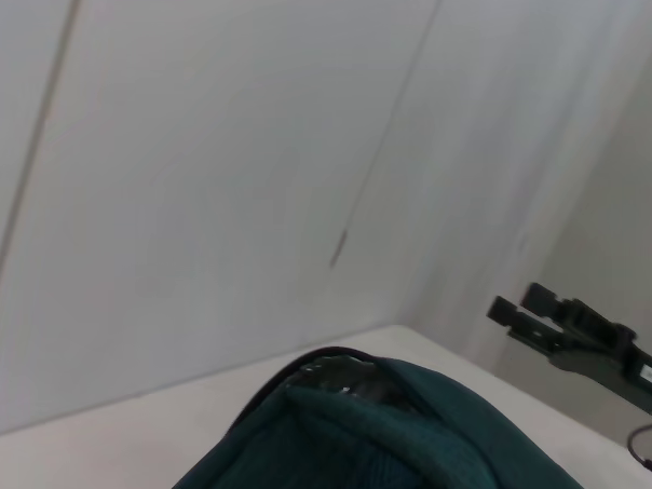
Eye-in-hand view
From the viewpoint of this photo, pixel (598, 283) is 169.5 cm away.
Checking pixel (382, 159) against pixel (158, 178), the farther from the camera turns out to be pixel (382, 159).
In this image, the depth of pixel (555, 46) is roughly 96.5 cm.
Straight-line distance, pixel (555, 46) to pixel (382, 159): 43.3 cm.
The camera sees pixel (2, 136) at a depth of 33.9 cm.
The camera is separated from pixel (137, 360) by 51.2 cm.
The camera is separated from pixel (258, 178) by 53.2 cm.
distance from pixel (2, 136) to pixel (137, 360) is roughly 22.7 cm
